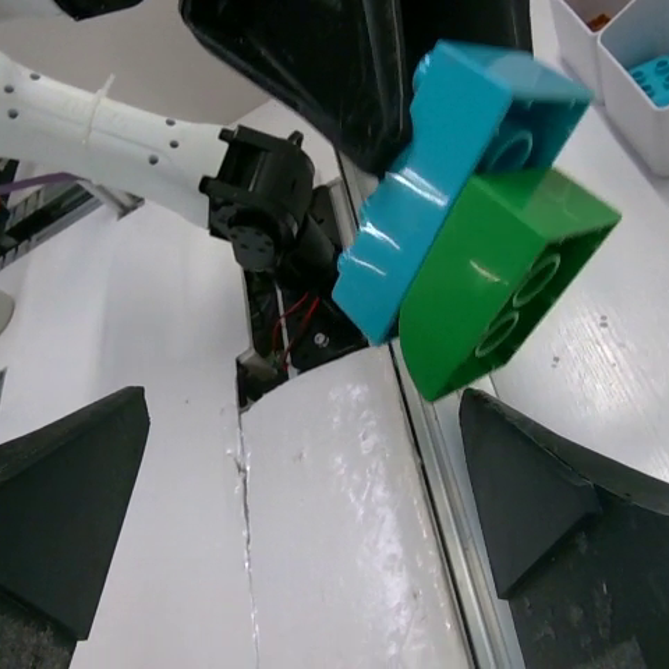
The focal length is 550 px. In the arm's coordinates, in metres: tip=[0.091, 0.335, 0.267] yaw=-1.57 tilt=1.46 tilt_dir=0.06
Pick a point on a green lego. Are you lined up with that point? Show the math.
Green lego: pixel (520, 233)
Where the gripper would land if it went straight down: (511, 557)
Gap right in the picture ≈ 0.067 m
Gap up in the picture ≈ 0.001 m
Picture right, in the arm's axes = (cos(yaw), sin(yaw)) = (cos(-1.57), sin(-1.57)) = (0.001, -1.000)
Picture up, in the arm's axes = (-sin(yaw), cos(yaw)) = (1.000, 0.001)
Move = gap right × picture right + gap up × picture up = 0.067 × (0.001, -1.000) + 0.001 × (1.000, 0.001) = (0.001, -0.067) m
Target = tip + move = (0.091, 0.335) + (0.001, -0.067) = (0.092, 0.268) m
Length of the move = √(0.001² + (-0.067)²) = 0.067 m
Lined up (within 0.02 m)? 0.067 ≥ 0.02, so no
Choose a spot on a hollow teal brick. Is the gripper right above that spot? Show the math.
Hollow teal brick: pixel (492, 112)
Where the gripper would land if it went straight down: (511, 557)
Gap right in the picture ≈ 0.068 m, ignoring height (the point only appears left of the landing spot because of the viewpoint)
Gap up in the picture ≈ 0.017 m
Picture right, in the arm's axes = (cos(yaw), sin(yaw)) = (cos(-1.57), sin(-1.57)) = (0.001, -1.000)
Picture up, in the arm's axes = (-sin(yaw), cos(yaw)) = (1.000, 0.001)
Move = gap right × picture right + gap up × picture up = 0.068 × (0.001, -1.000) + 0.017 × (1.000, 0.001) = (0.017, -0.068) m
Target = tip + move = (0.091, 0.335) + (0.017, -0.068) = (0.108, 0.267) m
Length of the move = √(0.017² + (-0.068)²) = 0.070 m
Lined up (within 0.02 m)? 0.070 ≥ 0.02, so no
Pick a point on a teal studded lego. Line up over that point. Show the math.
Teal studded lego: pixel (659, 77)
Where the gripper would land if it went straight down: (511, 557)
Gap right in the picture ≈ 0.170 m
Gap up in the picture ≈ 0.298 m
Picture right, in the arm's axes = (cos(yaw), sin(yaw)) = (cos(-1.57), sin(-1.57)) = (0.001, -1.000)
Picture up, in the arm's axes = (-sin(yaw), cos(yaw)) = (1.000, 0.001)
Move = gap right × picture right + gap up × picture up = 0.170 × (0.001, -1.000) + 0.298 × (1.000, 0.001) = (0.298, -0.170) m
Target = tip + move = (0.091, 0.335) + (0.298, -0.170) = (0.389, 0.165) m
Length of the move = √(0.298² + (-0.170)²) = 0.343 m
Lined up to begin with (within 0.02 m)? 0.343 ≥ 0.02, so no
